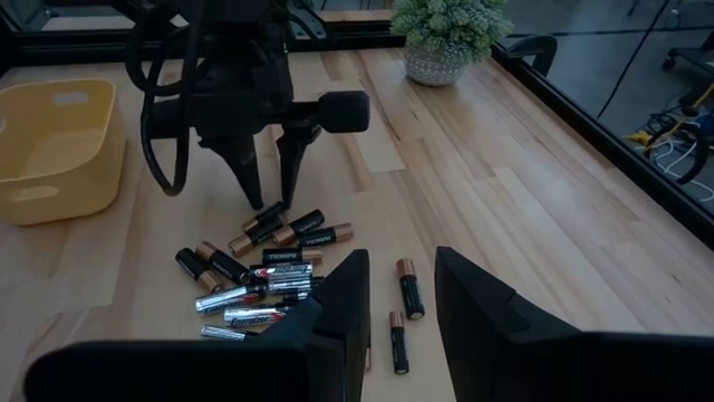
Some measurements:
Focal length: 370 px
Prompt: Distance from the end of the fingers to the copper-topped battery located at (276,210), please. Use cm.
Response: 24

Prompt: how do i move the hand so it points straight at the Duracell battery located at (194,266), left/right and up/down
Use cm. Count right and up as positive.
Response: (-14, -9)

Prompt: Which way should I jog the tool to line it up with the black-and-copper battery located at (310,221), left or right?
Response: left

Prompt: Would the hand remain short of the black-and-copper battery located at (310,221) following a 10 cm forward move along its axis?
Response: Yes.

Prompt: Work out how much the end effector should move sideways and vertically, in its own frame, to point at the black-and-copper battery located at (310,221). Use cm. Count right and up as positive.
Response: (-6, -7)

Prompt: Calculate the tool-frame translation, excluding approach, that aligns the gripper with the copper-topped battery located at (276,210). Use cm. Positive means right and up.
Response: (-9, -7)

